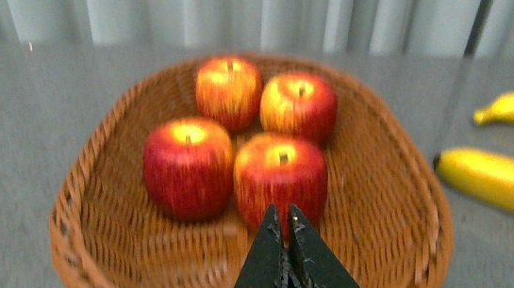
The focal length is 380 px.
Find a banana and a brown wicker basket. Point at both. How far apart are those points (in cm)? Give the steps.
Banana: pixel (501, 181), depth ~ 30.4 cm
Brown wicker basket: pixel (153, 276), depth ~ 24.0 cm
Gap in the image plane ~ 27.4 cm
Depth gap = 30.4 - 24.0 = 6.4 cm
Total distance = sqrt(gap in the image plane**2 + depth gap**2) = sqrt(27.4**2 + 6.4**2) = 28.1 cm
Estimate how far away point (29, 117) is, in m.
0.440
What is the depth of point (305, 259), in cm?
7.6
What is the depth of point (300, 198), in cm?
24.2
